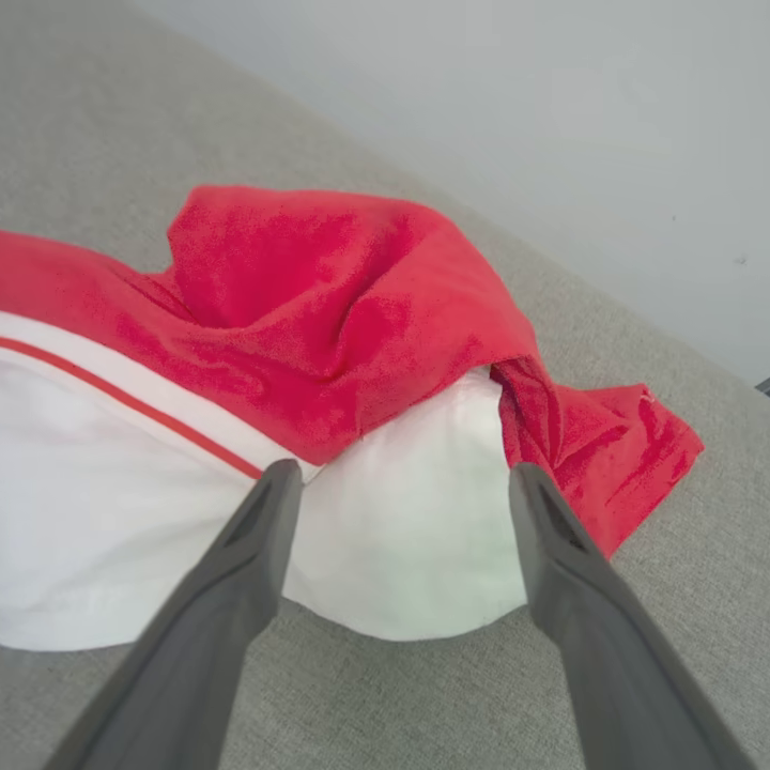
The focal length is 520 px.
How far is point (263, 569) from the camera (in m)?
0.08
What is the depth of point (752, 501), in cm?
25.3
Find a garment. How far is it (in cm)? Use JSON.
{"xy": [324, 343], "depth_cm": 17.4}
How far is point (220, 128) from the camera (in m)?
0.31
